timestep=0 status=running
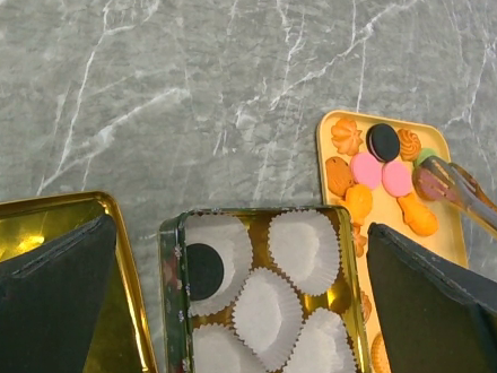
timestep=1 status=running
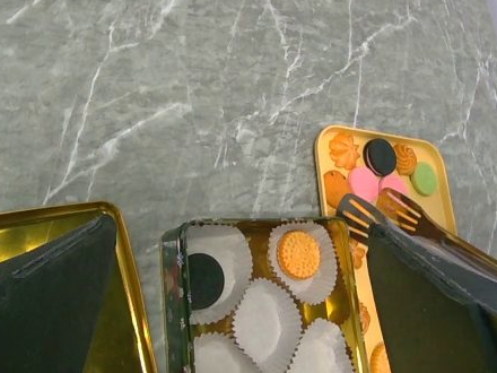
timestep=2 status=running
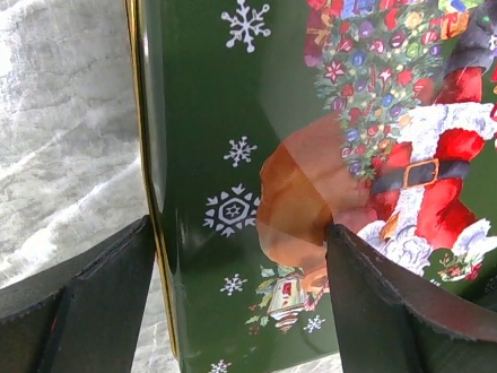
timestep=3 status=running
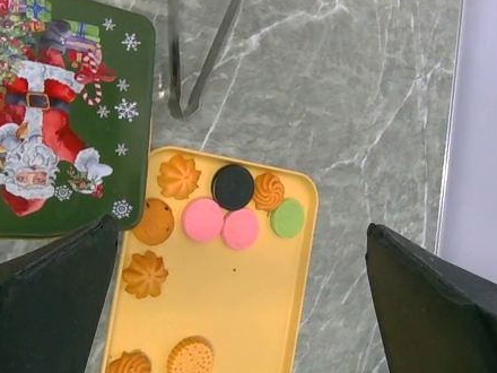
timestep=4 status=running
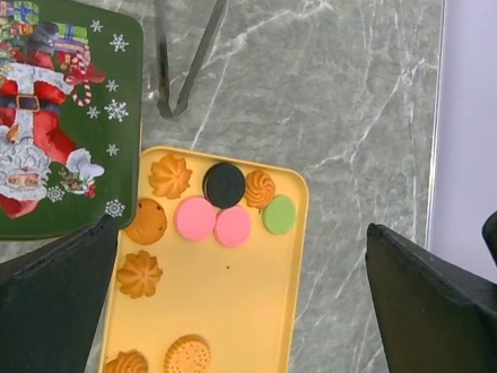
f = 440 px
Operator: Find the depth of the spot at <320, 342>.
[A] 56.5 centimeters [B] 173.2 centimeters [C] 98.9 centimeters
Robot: A
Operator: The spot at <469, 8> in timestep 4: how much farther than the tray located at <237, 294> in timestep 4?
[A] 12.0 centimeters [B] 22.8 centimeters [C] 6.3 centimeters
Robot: B
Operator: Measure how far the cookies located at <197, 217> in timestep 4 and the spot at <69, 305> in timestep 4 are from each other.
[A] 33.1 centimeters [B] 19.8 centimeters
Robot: A
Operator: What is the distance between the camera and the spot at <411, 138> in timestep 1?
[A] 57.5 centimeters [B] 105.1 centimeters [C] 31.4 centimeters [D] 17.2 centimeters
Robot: A
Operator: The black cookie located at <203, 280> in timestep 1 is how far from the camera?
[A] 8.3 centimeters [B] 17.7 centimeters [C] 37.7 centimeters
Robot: C
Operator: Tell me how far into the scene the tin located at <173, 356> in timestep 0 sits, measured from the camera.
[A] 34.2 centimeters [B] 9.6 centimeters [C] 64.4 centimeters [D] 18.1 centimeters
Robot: A
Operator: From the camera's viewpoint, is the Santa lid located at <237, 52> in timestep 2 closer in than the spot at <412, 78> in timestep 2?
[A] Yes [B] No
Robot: A
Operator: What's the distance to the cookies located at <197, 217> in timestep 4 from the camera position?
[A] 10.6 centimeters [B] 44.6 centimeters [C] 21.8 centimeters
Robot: B
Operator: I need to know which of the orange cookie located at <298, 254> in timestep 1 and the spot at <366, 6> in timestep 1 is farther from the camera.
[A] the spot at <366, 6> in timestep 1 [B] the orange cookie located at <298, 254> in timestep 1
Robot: A
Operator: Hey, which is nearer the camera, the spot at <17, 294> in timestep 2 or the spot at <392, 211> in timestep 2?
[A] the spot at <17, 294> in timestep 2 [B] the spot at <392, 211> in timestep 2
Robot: A
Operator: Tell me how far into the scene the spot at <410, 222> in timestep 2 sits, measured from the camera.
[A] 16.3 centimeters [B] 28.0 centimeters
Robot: A
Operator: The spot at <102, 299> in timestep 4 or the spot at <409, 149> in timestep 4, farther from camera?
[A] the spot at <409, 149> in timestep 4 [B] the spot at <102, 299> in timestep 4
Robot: A
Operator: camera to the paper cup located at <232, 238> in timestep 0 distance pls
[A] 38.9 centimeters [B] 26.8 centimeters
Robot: A
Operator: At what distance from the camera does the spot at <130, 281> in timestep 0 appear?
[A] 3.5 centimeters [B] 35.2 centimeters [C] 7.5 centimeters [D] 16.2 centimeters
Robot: B
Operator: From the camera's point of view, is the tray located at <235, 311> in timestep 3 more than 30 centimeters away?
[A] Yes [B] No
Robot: A
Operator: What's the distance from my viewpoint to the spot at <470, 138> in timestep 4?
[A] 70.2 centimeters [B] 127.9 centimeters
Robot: A
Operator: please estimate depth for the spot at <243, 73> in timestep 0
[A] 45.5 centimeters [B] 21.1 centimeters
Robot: A
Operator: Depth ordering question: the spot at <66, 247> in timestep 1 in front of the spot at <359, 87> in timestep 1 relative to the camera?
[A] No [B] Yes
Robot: B
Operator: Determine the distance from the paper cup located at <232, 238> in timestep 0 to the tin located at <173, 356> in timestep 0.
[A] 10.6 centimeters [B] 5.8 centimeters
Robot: A
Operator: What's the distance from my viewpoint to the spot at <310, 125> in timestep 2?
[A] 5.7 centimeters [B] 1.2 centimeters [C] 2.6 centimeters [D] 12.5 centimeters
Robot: D
